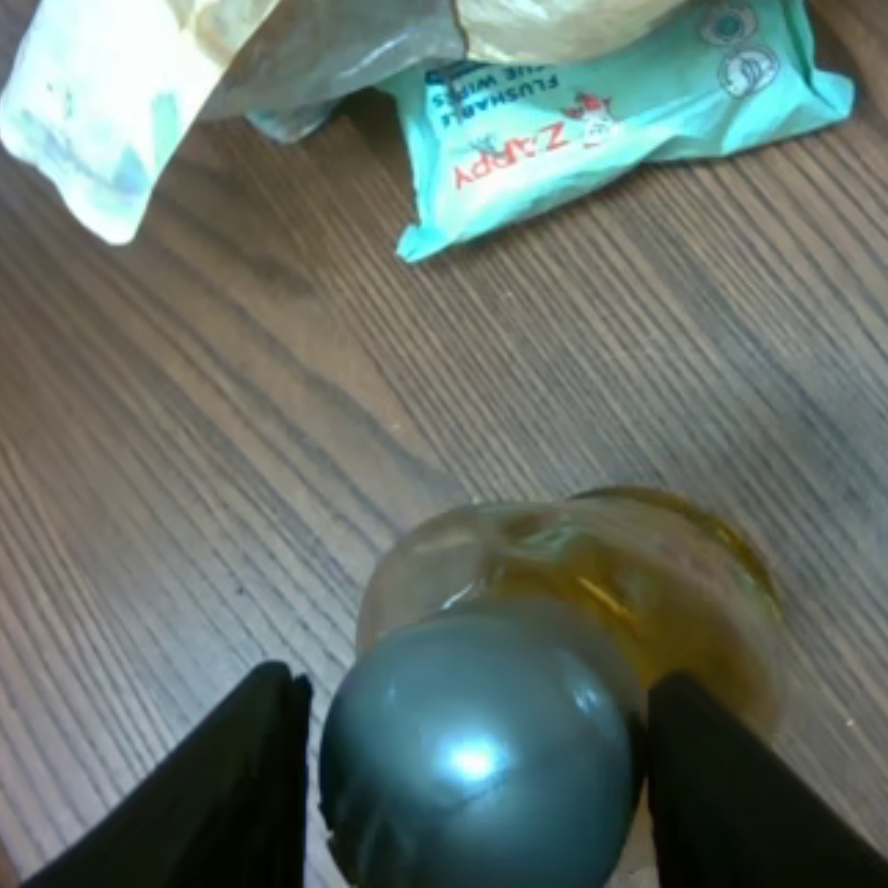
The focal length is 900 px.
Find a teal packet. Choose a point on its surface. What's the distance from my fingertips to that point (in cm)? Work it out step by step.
Where the fingertips would meet: at (497, 716), depth ≈ 9.5 cm
Teal packet: at (522, 133), depth ≈ 22.6 cm
Ahead = object depth − fingertip depth = 22.6 − 9.5 = 13.1 cm
Right of the fingertips ≈ 0.6 cm
Down from the fingertips ≈ -9.9 cm
Total distance = √(ahead² + right² + down²) = √(13.1² + 0.6² + (-9.9)²) = 16.4 cm
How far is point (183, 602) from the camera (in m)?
0.279
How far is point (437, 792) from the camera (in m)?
0.080
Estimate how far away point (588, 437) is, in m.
0.247
